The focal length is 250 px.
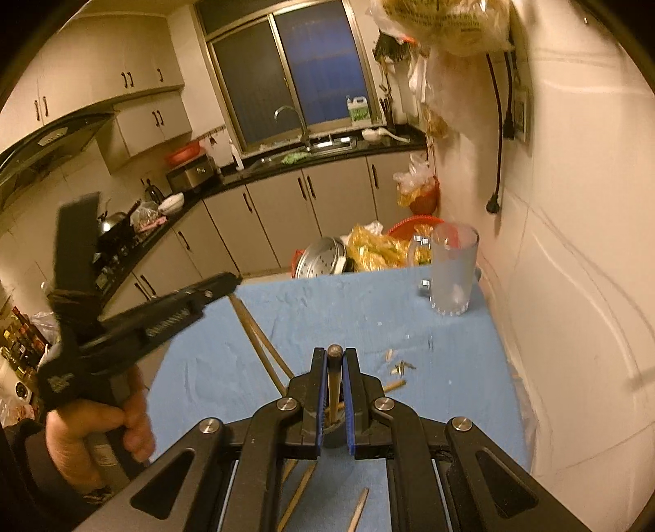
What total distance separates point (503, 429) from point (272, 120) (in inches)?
84.33

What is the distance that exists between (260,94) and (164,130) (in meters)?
0.77

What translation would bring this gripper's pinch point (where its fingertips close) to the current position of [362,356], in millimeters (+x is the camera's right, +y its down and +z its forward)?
(50, 75, 272)

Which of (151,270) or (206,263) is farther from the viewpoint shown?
(206,263)

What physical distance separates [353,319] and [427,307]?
0.462 feet

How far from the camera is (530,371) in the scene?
0.39 metres

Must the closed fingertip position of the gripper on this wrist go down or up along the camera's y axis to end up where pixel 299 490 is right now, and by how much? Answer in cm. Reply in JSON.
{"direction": "down", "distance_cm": 23.3}

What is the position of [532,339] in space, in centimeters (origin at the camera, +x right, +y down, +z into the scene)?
(42.0, 10.6, 39.5)

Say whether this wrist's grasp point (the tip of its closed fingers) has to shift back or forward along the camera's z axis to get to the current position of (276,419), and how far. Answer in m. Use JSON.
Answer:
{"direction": "back", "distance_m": 0.058}

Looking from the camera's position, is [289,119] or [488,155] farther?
[289,119]

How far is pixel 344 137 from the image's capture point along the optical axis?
1.56 m

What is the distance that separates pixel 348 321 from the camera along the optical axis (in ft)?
1.52

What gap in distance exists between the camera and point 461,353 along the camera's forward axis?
358 mm

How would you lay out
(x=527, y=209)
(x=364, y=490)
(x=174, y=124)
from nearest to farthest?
(x=364, y=490), (x=527, y=209), (x=174, y=124)

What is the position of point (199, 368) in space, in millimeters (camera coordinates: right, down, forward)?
(-272, 163, 448)

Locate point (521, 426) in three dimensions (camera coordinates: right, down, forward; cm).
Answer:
(26.9, 19.6, 24.0)

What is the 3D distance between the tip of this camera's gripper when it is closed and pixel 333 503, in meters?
0.26

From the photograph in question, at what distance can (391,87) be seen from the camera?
47.11 inches

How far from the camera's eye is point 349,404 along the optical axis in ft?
0.28

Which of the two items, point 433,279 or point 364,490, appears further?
point 433,279

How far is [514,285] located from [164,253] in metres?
1.49

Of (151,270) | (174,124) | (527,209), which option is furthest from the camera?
(174,124)

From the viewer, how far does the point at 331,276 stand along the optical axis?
56.8 cm

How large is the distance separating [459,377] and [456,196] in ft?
2.49

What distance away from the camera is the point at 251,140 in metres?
1.72

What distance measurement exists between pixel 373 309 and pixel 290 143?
5.464 ft

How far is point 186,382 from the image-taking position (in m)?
0.42
